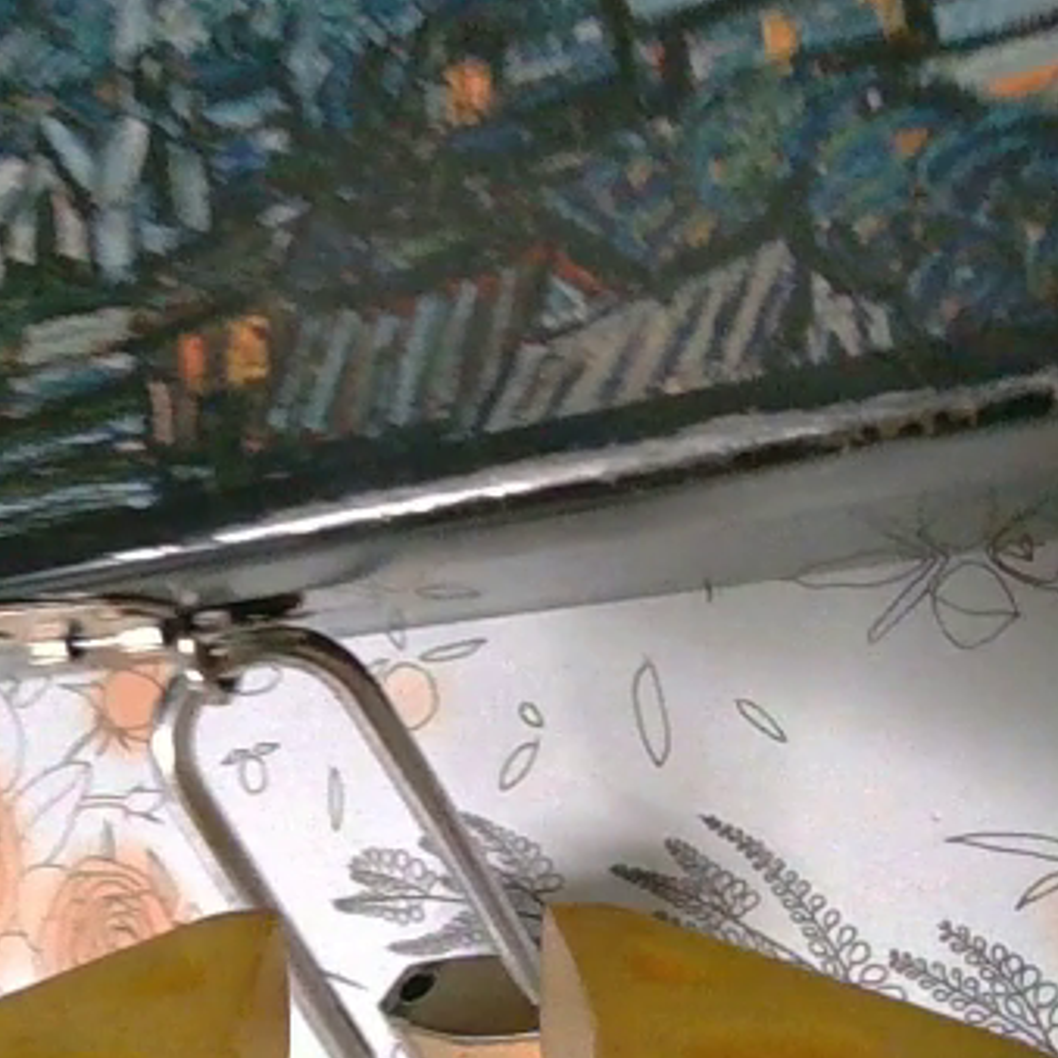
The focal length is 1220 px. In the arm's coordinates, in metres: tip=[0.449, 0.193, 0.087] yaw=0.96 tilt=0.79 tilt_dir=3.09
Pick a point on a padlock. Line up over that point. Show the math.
Padlock: at (475, 1040)
Spot straight below the gripper: (663, 882)
Error right in the picture ≈ -0.017 m
Error up in the picture ≈ -0.016 m
Picture right, in the arm's axes = (cos(yaw), sin(yaw)) = (cos(0.96), sin(0.96)) = (0.574, 0.819)
Picture up, in the arm's axes = (-sin(yaw), cos(yaw)) = (-0.819, 0.574)
Move = error right × picture right + error up × picture up = -0.017 × (0.574, 0.819) + (-0.016) × (-0.819, 0.574) = (0.003, -0.023) m
Target = tip + move = (0.449, 0.193) + (0.003, -0.023) = (0.452, 0.170) m
Length of the move = √(0.003² + (-0.023)²) = 0.023 m
Already lined up (within 0.02 m)? 0.023 ≥ 0.02, so no
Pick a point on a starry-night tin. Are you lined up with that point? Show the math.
Starry-night tin: at (326, 63)
Spot straight below the gripper: (663, 882)
Error right in the picture ≈ 0.005 m (as if seen from straight overhead; perspective puts the point's pixel left of the landing spot)
Error up in the picture ≈ 0.063 m
Picture right, in the arm's axes = (cos(yaw), sin(yaw)) = (cos(0.96), sin(0.96)) = (0.574, 0.819)
Picture up, in the arm's axes = (-sin(yaw), cos(yaw)) = (-0.819, 0.574)
Move = error right × picture right + error up × picture up = 0.005 × (0.574, 0.819) + 0.063 × (-0.819, 0.574) = (-0.049, 0.040) m
Target = tip + move = (0.449, 0.193) + (-0.049, 0.040) = (0.400, 0.233) m
Length of the move = √((-0.049)² + 0.040²) = 0.063 m
Lined up (within 0.02 m)? 0.063 ≥ 0.02, so no
